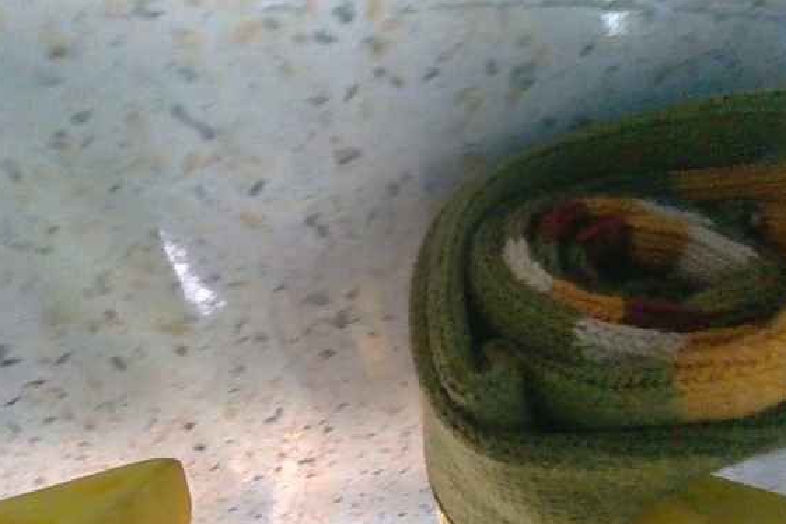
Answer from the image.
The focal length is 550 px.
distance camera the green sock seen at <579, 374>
Around 6.3 cm.
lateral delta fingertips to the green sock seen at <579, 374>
From here, 2.0 cm to the right.
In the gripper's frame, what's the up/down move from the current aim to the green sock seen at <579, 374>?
You need 3.5 cm up.
